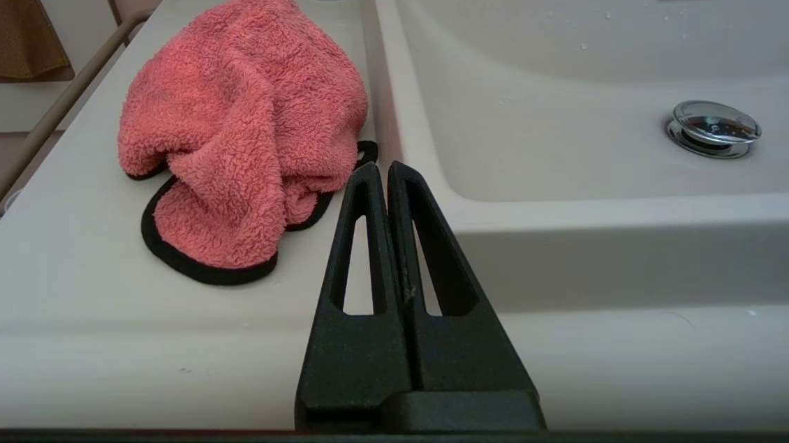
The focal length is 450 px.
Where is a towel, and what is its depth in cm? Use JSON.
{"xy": [245, 109], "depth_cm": 21.2}
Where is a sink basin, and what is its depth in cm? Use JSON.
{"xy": [540, 53], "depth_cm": 46.1}
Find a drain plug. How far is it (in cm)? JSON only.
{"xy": [710, 128], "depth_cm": 39.6}
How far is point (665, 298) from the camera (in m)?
0.19
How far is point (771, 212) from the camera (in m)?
0.17
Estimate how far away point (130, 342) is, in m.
0.19
